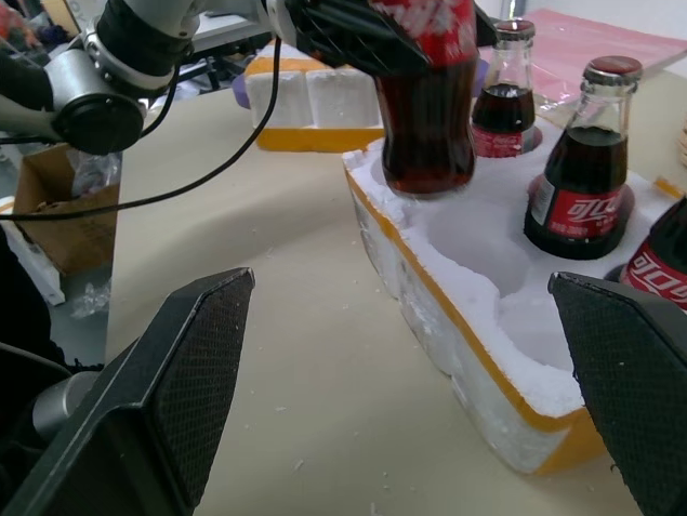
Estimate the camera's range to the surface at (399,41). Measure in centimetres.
18.4
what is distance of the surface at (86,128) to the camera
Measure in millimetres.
324
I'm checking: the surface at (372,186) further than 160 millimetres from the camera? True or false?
true
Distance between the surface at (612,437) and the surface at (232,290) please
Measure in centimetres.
7.6
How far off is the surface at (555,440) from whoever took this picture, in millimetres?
200
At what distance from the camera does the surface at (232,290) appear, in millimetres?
88
